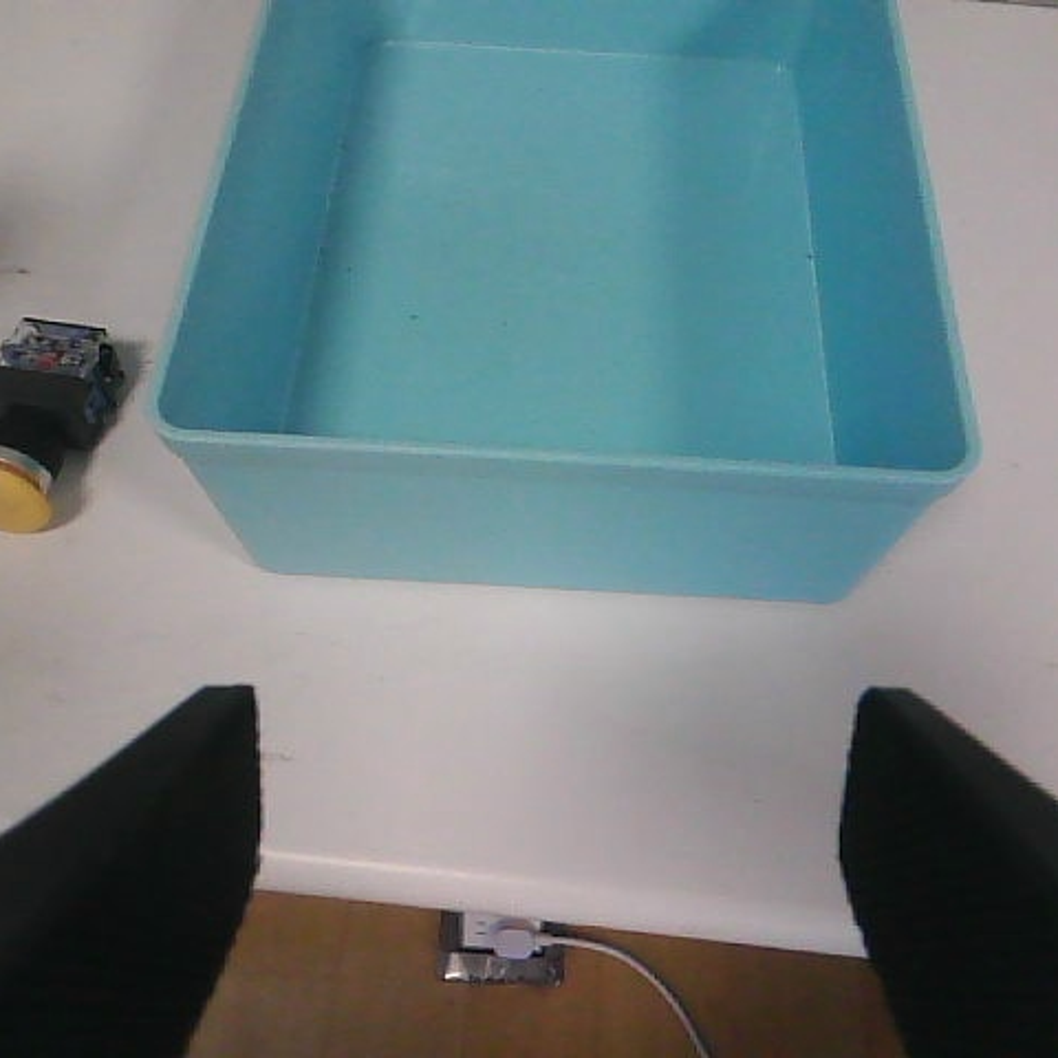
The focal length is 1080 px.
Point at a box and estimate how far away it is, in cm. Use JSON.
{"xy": [567, 298], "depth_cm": 46.9}
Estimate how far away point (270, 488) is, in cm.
33.2
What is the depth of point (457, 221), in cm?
48.7
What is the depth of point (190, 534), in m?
0.41
